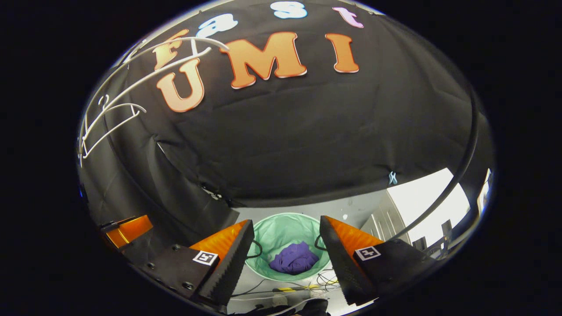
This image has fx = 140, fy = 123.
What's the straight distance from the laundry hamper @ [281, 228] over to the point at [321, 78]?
0.936 meters.
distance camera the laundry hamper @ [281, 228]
0.703 meters.
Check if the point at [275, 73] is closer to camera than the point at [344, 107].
Yep.
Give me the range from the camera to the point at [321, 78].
0.582 meters.
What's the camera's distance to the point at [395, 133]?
0.786 meters.
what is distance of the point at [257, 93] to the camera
0.622 meters.
